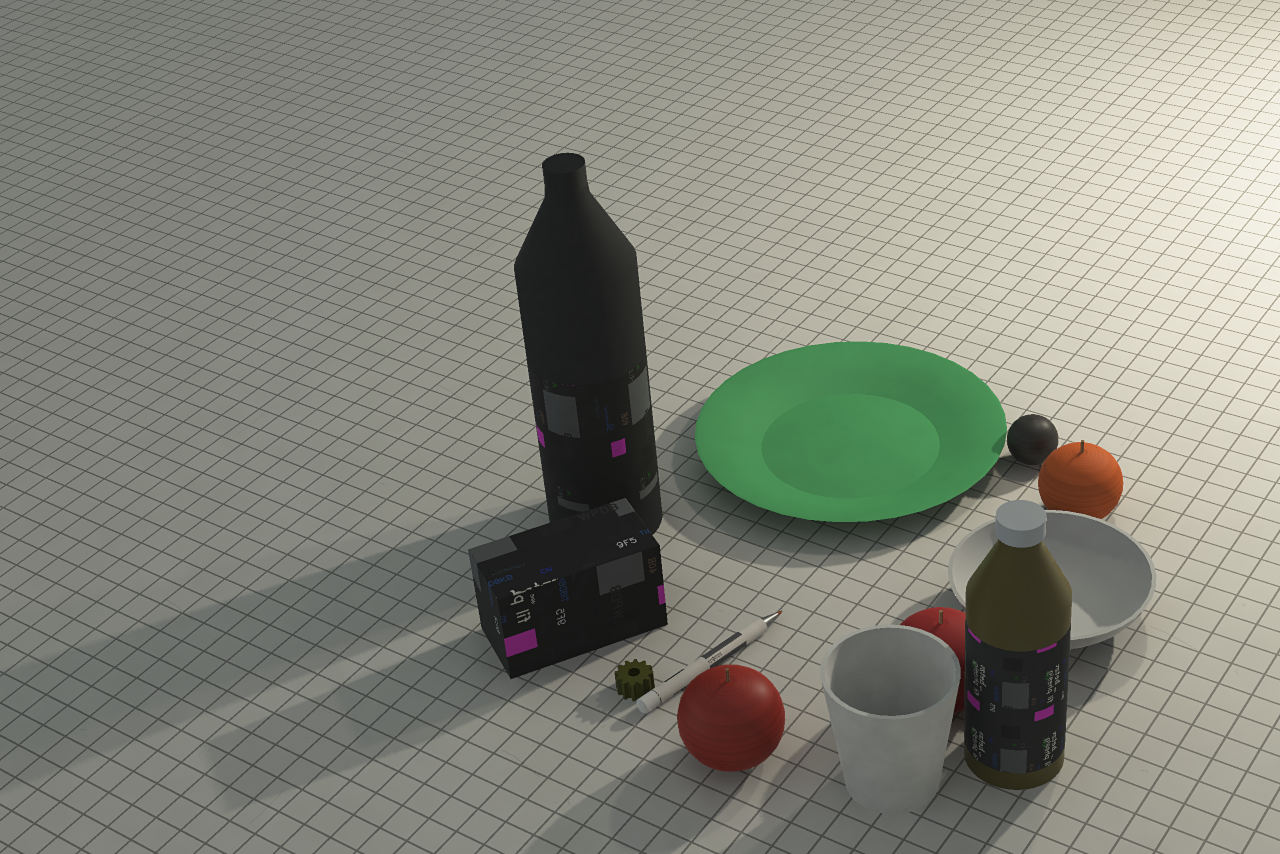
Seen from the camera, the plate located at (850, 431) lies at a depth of 1.63 m.
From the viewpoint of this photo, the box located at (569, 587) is 1.41 m away.
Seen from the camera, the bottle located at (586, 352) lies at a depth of 1.43 m.
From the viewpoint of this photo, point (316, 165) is 2.11 m away.
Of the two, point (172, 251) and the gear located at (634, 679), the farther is point (172, 251).
